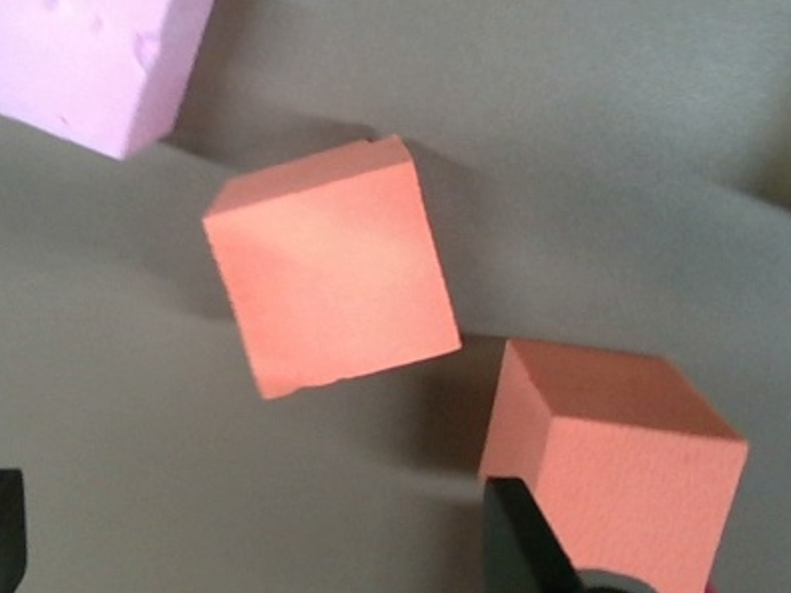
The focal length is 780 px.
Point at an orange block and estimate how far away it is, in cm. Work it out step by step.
Pixel: (322, 242)
Endpoints: (229, 295), (431, 239)
Apparent span = √((431 - 229)² + (295 - 239)²) = 210 px
True span ≈ 6.1 cm
Depth = focal length · true span / apparent span = 780 · 6.1 / 210 = 22.7 cm
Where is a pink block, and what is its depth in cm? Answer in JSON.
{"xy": [67, 17], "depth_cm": 21.2}
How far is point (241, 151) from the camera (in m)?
0.278
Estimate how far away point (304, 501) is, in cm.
31.3
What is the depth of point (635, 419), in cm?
23.8
